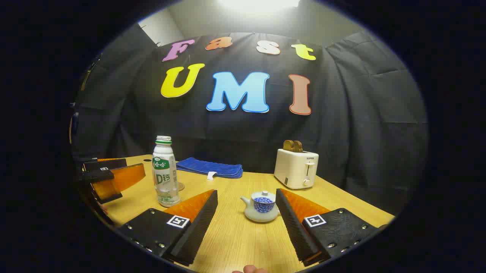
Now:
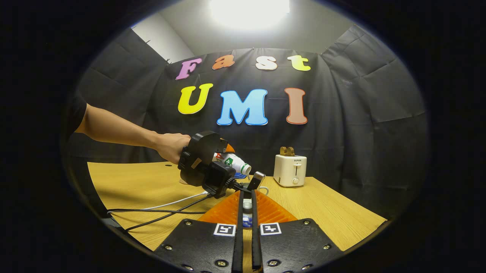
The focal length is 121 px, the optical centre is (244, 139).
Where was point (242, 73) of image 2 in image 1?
[239, 55]
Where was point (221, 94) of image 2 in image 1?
[214, 75]
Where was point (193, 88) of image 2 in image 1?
[181, 69]
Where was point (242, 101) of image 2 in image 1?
[239, 83]
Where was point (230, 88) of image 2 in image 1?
[225, 70]
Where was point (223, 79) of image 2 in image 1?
[217, 60]
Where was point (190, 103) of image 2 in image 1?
[176, 85]
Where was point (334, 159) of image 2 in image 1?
[337, 156]
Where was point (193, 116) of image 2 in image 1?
[178, 100]
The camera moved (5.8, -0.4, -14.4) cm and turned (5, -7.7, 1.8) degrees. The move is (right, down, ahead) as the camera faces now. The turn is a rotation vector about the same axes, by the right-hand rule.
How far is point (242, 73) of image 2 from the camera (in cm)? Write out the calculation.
In image 1: (239, 55)
Lens distortion: too large to triangulate
Estimated depth ≈ 85.3 cm
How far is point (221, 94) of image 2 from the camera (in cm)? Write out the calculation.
In image 1: (214, 75)
Lens distortion: too large to triangulate
Estimated depth ≈ 84.4 cm
